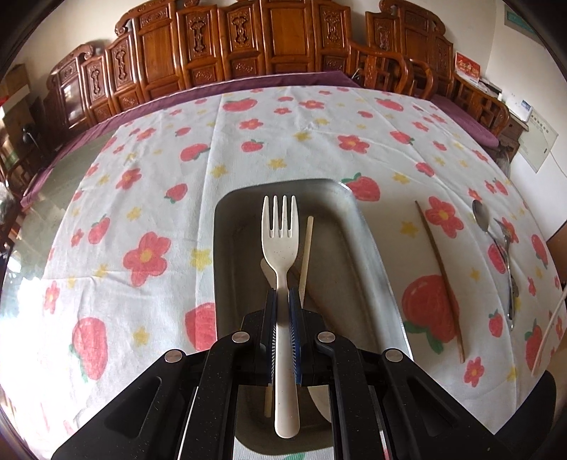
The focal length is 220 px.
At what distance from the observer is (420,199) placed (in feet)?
0.833

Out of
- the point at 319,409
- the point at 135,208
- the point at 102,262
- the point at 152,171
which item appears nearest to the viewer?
the point at 319,409

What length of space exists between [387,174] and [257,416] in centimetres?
32.8

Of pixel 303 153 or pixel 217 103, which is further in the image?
pixel 217 103

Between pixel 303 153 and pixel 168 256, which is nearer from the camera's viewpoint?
pixel 168 256

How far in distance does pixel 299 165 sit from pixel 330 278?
166 millimetres

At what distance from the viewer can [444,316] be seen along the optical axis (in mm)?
170

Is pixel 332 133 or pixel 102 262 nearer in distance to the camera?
pixel 102 262

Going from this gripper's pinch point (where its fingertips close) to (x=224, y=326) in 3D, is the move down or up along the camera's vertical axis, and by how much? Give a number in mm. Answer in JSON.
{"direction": "down", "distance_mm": 25}

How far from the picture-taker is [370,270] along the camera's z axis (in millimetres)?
167

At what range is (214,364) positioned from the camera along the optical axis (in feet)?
0.204

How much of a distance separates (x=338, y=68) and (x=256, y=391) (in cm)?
134.5

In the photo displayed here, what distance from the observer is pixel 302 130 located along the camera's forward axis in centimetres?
34.1

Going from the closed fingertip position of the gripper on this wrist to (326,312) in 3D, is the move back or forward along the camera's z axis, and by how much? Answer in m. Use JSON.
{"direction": "forward", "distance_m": 0.051}

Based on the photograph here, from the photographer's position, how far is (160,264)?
210mm

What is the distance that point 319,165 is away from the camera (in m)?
0.287

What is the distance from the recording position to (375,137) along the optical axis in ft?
1.094

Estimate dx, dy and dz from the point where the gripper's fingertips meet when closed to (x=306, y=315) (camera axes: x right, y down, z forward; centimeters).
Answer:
(1.1, -0.1, -3.6)

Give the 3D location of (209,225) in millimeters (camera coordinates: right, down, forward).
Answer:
(-82, -17, 236)

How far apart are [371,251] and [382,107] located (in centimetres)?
45.7

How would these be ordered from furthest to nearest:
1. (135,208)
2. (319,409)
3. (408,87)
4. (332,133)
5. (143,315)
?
(408,87)
(332,133)
(135,208)
(143,315)
(319,409)

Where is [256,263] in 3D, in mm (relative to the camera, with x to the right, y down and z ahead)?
(-25, 22, 208)

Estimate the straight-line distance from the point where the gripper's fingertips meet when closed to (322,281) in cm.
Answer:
7.6

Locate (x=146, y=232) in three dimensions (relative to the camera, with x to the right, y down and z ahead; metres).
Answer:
(-0.170, -0.011, 0.234)

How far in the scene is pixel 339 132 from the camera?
13.33 inches

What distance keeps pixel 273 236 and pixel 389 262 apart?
0.439 ft

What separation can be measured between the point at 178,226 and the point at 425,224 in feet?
0.991
